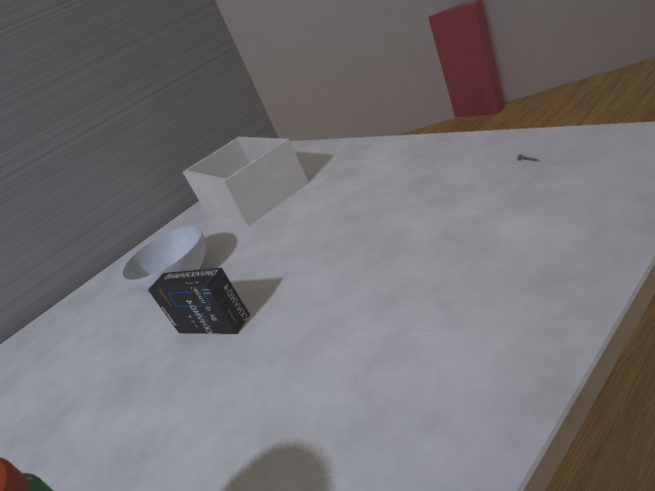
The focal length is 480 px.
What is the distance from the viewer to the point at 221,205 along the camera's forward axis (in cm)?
75.3

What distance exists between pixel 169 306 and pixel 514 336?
0.342m

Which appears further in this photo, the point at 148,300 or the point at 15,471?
the point at 148,300

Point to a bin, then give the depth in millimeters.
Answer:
[249,183], 700 millimeters

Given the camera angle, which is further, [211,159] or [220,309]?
[211,159]

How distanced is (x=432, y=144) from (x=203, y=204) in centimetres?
39.7

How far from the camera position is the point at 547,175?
1.721 ft

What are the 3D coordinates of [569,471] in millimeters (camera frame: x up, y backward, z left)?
(-531, -1179, -567)

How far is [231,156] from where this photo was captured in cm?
85.3

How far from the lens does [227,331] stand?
500 mm

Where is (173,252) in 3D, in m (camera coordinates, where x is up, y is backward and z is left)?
(-0.011, -0.691, 0.225)

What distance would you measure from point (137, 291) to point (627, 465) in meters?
1.147

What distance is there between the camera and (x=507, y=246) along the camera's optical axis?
0.453 metres

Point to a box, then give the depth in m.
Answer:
[200, 301], 0.484 m

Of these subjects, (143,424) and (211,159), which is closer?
(143,424)

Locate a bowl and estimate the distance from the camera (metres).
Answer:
(164, 256), 0.689 metres

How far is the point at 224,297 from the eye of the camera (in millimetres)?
484

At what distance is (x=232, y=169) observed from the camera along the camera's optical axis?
85.9cm

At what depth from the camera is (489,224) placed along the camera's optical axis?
0.491 metres

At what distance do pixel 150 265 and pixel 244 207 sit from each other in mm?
159
